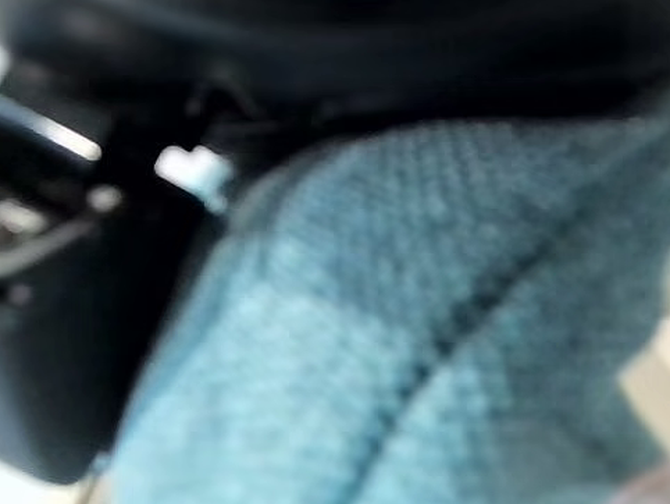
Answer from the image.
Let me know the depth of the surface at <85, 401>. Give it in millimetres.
68

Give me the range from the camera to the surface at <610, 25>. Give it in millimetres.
51

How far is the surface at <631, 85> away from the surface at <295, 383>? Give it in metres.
0.063

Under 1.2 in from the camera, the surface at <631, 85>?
no

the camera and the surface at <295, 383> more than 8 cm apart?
no

